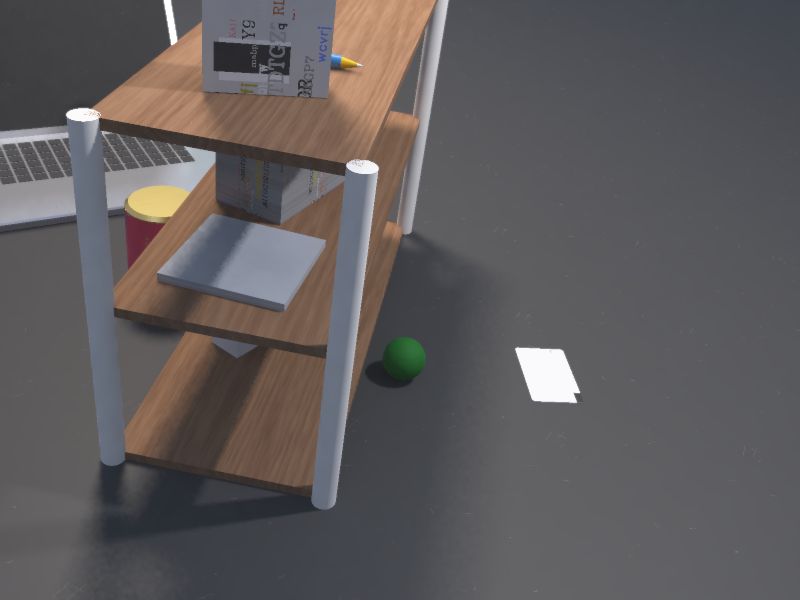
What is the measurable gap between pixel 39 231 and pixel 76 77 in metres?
0.301

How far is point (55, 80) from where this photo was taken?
114.5 cm

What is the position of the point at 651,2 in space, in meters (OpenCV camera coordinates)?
(0.702, -0.830, 2.320)

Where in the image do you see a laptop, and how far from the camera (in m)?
(64,77), 1.151 m

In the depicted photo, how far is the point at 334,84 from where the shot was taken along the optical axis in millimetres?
631

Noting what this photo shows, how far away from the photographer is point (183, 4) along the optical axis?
1745 mm

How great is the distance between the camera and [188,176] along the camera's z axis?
1.101 metres

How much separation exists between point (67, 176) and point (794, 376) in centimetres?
90.7

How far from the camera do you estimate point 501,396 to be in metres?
0.833

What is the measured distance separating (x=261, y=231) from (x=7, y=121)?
1.982 ft

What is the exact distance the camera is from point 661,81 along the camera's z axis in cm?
174.4

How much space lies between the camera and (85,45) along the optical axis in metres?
1.160

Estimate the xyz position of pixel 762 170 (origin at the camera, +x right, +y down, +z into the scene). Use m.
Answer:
(0.617, -0.220, 1.414)

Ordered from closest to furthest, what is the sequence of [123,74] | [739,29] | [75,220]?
[75,220], [123,74], [739,29]

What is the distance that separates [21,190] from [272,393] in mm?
471

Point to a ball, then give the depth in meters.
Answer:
(404, 358), 0.807 meters

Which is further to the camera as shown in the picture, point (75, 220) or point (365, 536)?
point (75, 220)

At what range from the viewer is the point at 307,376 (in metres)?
0.806
